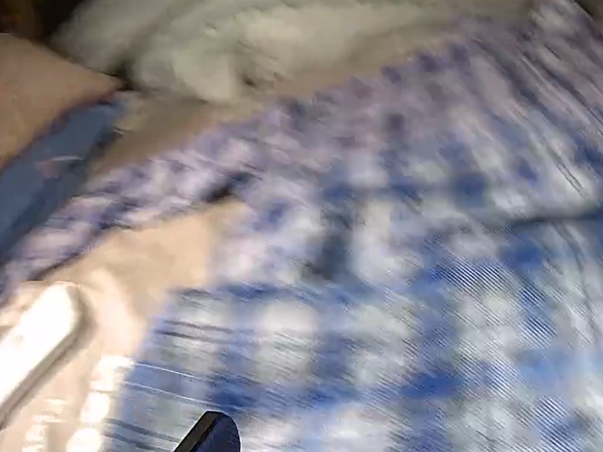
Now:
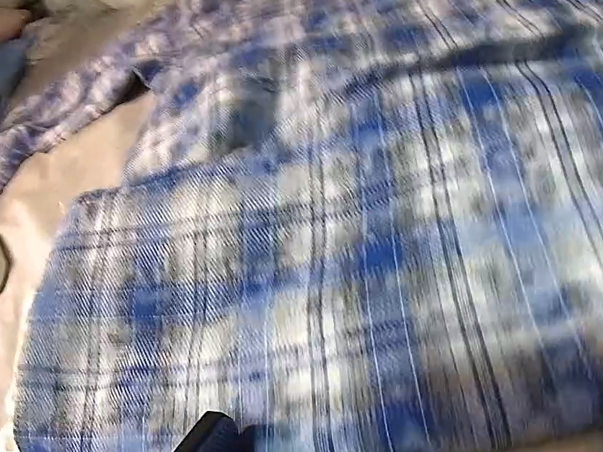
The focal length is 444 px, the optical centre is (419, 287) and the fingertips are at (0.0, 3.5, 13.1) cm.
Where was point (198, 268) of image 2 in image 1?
[279, 374]
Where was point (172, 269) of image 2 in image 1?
[255, 370]
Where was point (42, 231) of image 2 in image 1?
[129, 306]
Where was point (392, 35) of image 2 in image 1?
[459, 187]
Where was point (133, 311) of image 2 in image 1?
[216, 398]
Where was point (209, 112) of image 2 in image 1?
[297, 239]
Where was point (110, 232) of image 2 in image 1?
[206, 329]
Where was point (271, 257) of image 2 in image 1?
[341, 376]
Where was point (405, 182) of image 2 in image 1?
[456, 328]
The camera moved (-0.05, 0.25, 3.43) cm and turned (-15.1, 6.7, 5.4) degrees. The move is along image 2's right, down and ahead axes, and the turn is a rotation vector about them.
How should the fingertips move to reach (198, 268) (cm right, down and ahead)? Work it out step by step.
Match in image 1: (279, 374)
Lens distortion: too large to triangulate
Depth ≈ 14.4 cm
Right of the camera ≈ -7.9 cm
Down from the camera ≈ -0.7 cm
Offset = (right, down, depth) - fingertips = (-7.9, -0.7, 14.4) - (0.0, 3.5, 13.1) = (-7.9, -4.2, 1.3) cm
Would the fingertips close on that exact spot? no
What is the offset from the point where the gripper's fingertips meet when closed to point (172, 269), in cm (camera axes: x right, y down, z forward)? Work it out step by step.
Match in image 1: (255, 370)
Lens distortion: too large to triangulate
Depth ≈ 14.4 cm
Right of the camera ≈ -9.0 cm
Down from the camera ≈ -0.6 cm
Offset = (right, down, depth) - fingertips = (-9.0, -0.6, 14.4) - (0.0, 3.5, 13.1) = (-9.0, -4.1, 1.3) cm
Would the fingertips close on that exact spot? no
